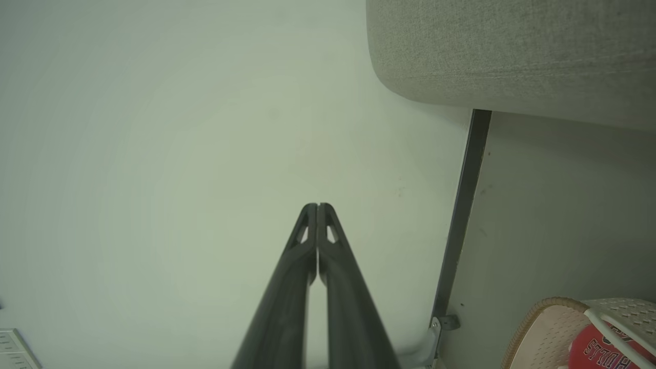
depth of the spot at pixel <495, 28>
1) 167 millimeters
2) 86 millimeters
1
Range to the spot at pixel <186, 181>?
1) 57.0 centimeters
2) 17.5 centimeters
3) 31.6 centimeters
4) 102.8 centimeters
1
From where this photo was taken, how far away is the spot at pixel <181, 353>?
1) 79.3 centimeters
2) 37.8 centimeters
1
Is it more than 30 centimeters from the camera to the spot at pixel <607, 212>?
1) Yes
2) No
1
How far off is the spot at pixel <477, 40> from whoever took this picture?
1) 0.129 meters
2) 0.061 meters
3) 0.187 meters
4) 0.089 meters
3
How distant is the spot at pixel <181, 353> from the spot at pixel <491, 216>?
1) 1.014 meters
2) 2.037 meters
1
